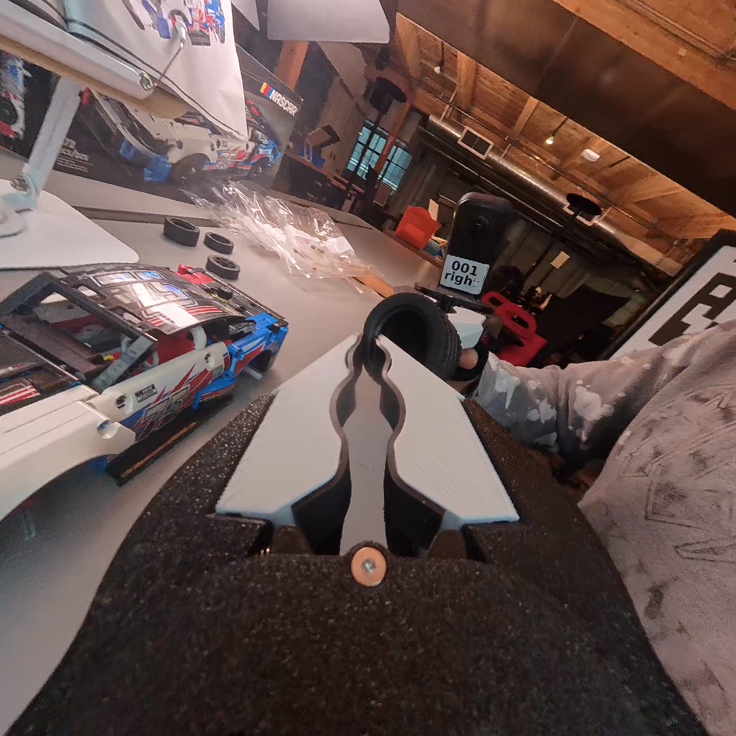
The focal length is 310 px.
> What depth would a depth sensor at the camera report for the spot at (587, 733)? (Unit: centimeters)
~4 centimetres.
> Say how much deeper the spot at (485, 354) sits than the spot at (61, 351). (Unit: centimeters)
~9 centimetres.
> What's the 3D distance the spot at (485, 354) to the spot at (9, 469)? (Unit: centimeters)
~26 centimetres.
